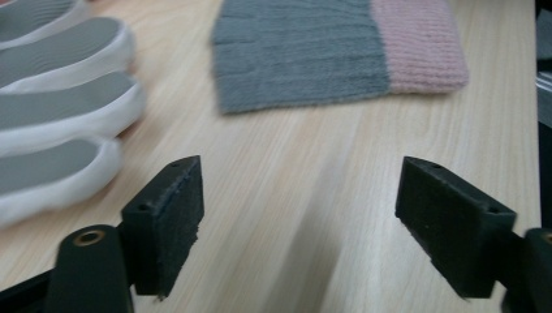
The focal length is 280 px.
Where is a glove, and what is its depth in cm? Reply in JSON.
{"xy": [313, 50], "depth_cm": 16.6}
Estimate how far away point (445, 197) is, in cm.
7.7
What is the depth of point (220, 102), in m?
0.154
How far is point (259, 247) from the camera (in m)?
0.129
